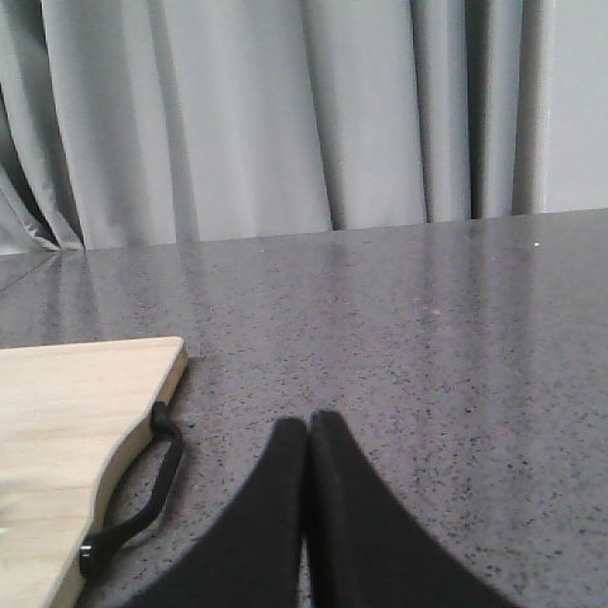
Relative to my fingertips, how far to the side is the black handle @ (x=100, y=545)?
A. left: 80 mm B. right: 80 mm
A. left: 80 mm

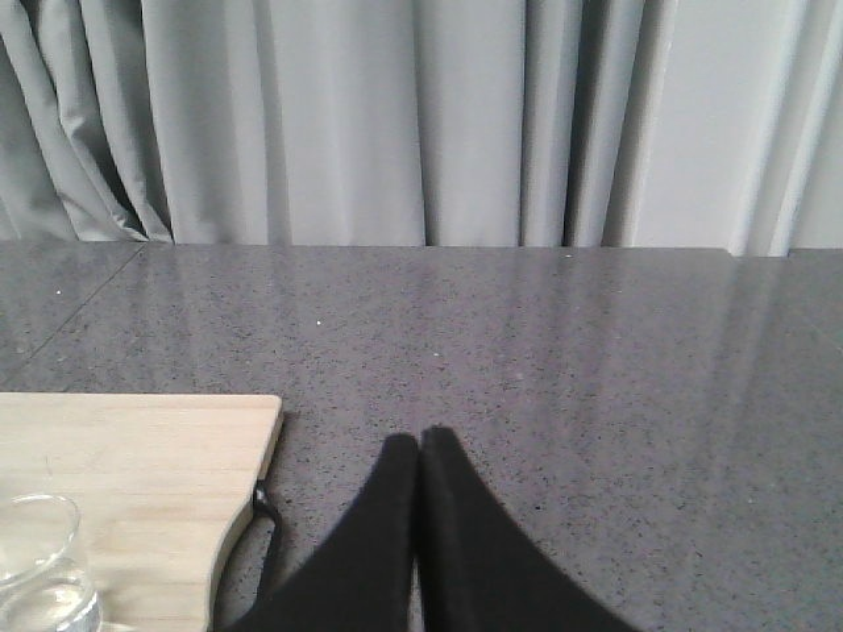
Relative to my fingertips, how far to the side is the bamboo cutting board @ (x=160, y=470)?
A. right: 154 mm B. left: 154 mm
B. left: 154 mm

